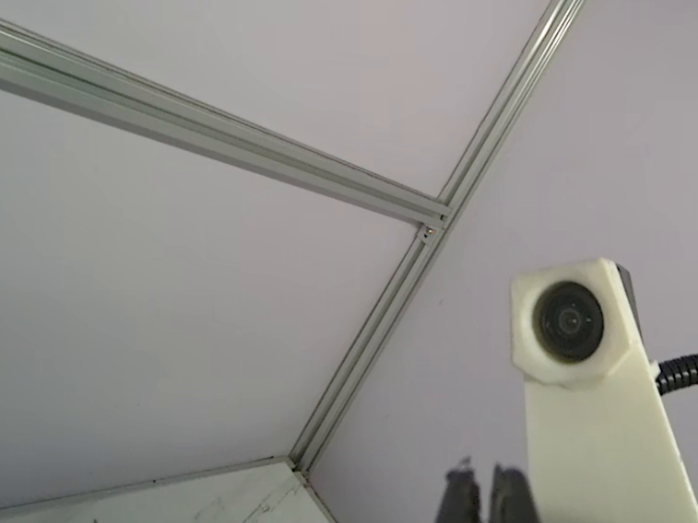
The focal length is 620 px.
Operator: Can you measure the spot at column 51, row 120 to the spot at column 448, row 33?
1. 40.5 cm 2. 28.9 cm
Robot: 1
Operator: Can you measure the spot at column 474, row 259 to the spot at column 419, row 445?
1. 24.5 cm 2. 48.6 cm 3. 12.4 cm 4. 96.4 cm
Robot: 1
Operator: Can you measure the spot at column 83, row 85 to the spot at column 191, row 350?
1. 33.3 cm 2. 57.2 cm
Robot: 1
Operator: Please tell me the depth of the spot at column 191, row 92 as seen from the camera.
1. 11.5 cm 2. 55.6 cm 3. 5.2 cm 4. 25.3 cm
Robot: 2
